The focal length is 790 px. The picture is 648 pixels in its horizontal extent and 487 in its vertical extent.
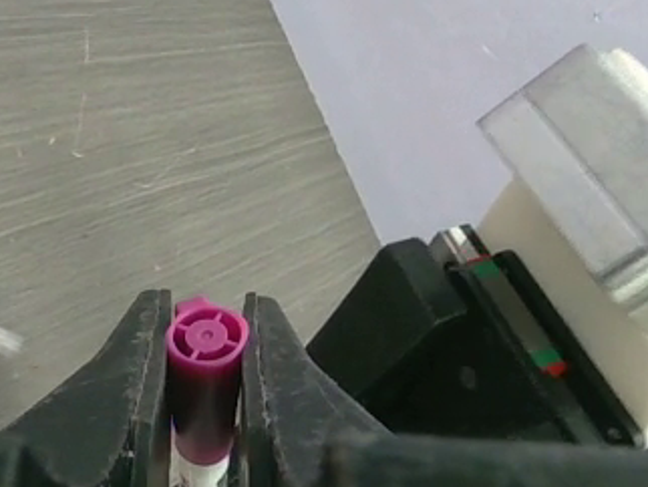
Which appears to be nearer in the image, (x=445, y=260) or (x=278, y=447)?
(x=278, y=447)

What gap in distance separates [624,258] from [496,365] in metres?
0.051

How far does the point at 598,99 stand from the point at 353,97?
1.938 ft

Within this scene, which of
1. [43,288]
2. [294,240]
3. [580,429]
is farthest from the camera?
[294,240]

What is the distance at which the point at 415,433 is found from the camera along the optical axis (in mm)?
201

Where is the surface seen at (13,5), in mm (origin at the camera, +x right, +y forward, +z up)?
(-182, 439, 140)

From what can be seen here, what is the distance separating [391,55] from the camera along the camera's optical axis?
691mm

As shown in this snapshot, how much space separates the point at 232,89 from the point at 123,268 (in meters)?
0.199

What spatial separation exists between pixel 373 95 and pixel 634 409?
564mm

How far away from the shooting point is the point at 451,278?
18.1 centimetres

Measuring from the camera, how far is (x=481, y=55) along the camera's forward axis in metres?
0.659

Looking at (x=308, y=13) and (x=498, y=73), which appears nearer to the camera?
(x=498, y=73)

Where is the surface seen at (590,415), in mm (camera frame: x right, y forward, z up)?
(54, 173, -36)

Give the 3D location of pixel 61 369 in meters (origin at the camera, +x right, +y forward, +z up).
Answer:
(-0.132, 0.385, -0.064)

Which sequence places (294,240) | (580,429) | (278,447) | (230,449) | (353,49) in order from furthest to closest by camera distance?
(353,49)
(294,240)
(580,429)
(230,449)
(278,447)

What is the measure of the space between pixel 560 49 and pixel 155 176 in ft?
1.106

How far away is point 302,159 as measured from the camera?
62.9 cm

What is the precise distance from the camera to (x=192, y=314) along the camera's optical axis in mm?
118

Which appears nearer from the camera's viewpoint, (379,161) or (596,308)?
(596,308)

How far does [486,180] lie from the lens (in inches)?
26.96

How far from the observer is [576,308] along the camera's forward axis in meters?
0.174

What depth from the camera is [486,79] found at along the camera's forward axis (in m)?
0.663

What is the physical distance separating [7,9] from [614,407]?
39.6 cm
